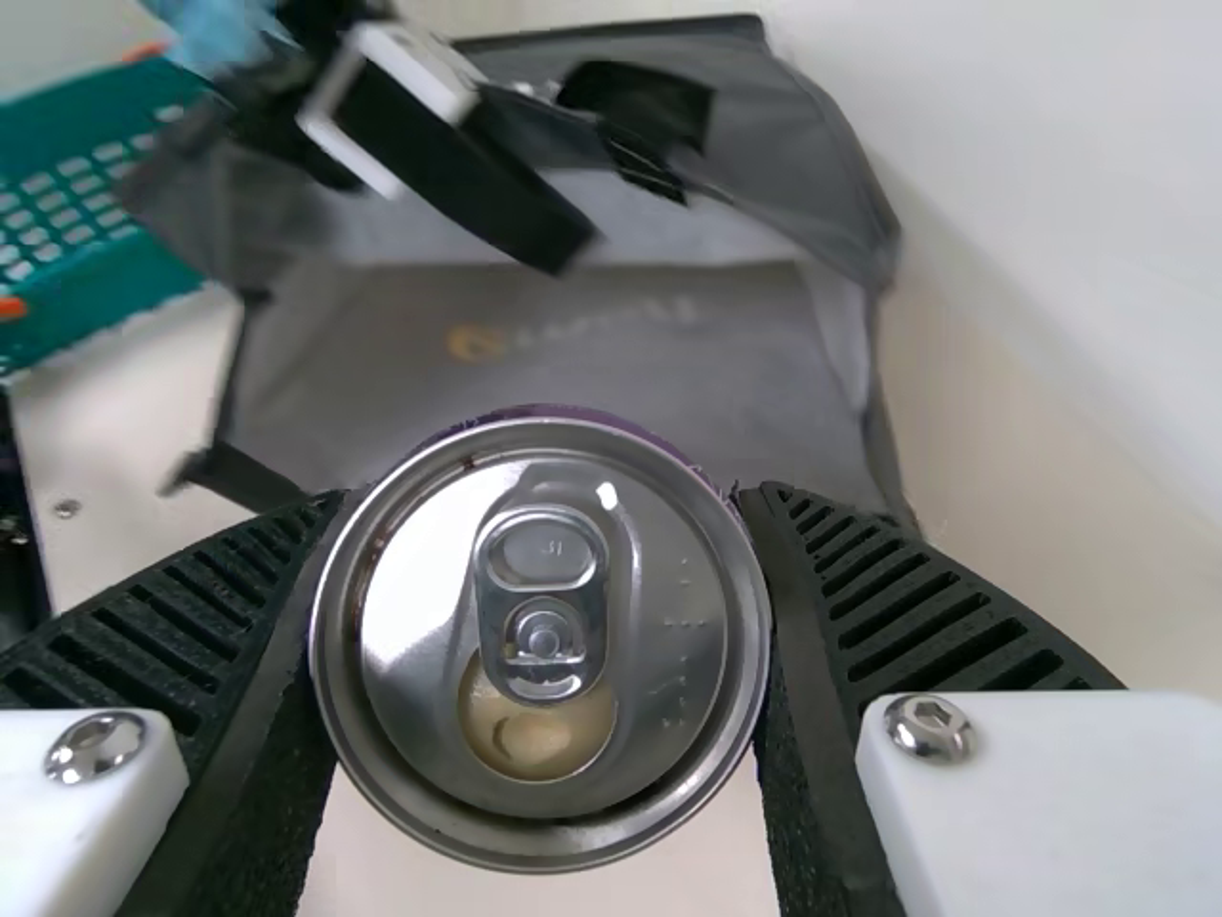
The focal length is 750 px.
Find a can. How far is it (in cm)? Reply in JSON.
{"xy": [541, 629], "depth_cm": 8.5}
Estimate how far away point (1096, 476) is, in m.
0.450
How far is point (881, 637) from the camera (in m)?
0.081
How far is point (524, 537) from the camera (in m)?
0.087
